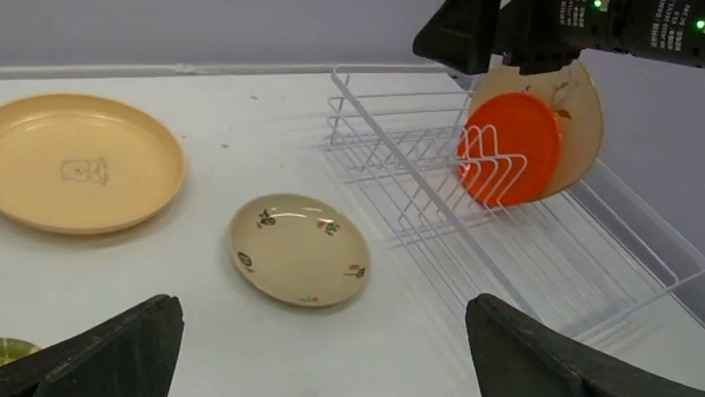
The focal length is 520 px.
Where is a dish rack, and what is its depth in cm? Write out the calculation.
Pixel: (581, 257)
Opposite edges: (341, 68), (619, 322)
Apparent size = √((619 - 341)² + (322 - 68)²) = 377 px
Actual size ≈ 56.1 cm
Depth = focal length · actual size / apparent size = 520 · 56.1 / 377 = 77.4 cm
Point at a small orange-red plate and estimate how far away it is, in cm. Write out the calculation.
Pixel: (510, 145)
Opposite edges: (510, 93), (510, 204)
Apparent size = 204 - 93 = 111 px
Actual size ≈ 14.6 cm
Depth = focal length · actual size / apparent size = 520 · 14.6 / 111 = 68.4 cm
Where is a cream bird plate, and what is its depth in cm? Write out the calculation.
Pixel: (294, 245)
Opposite edges: (234, 217), (365, 283)
Apparent size = √((365 - 234)² + (283 - 217)²) = 147 px
Actual size ≈ 15.1 cm
Depth = focal length · actual size / apparent size = 520 · 15.1 / 147 = 53.4 cm
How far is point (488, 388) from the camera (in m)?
0.135
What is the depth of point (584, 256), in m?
0.720
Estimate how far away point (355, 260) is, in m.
0.558
